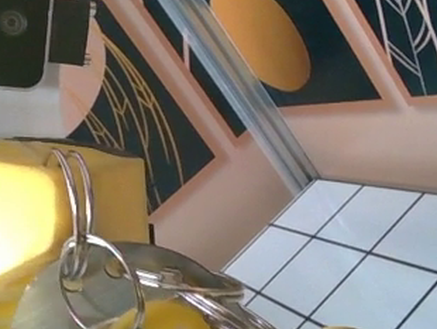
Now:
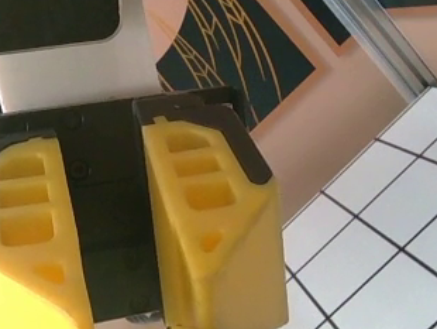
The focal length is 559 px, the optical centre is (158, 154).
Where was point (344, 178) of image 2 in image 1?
[242, 260]
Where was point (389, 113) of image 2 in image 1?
[279, 203]
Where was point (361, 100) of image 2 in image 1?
[254, 190]
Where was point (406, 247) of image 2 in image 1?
[311, 317]
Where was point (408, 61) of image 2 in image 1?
[295, 156]
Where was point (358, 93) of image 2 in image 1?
[252, 183]
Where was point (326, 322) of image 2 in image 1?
out of view
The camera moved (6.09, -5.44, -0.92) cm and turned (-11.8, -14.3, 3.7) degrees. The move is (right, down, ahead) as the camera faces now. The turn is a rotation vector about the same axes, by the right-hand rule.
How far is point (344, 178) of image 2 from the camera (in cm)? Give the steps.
Same point in image 1: (242, 260)
Lens distortion: small
Corrected for the turn = (242, 260) rotated by (11.8, 14.3, -3.7) degrees = (394, 136)
Disparity in x = 394 − 344 = 50 px
Pixels from centre = 394 − 158 = 236 px
Depth = (focal length × move right − pixels from centre × move ahead) / disparity = (559 × 6.09 − 236 × (-0.92)) / 50 = (3404.31 − (-217.12)) / 50 = 3621.43 / 50 = 72.4 cm
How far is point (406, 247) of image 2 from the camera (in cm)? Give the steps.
Same point in image 1: (311, 317)
Lens distortion: small
Corrected for the turn = (311, 317) rotated by (11.8, 14.3, -3.7) degrees = (474, 192)
Disparity in x = 474 − 406 = 68 px
Pixels from centre = 474 − 158 = 316 px
Depth = (focal length × move right − pixels from centre × move ahead) / disparity = (559 × 6.09 − 316 × (-0.92)) / 68 = (3404.31 − (-290.72)) / 68 = 3695.03 / 68 = 54.3 cm
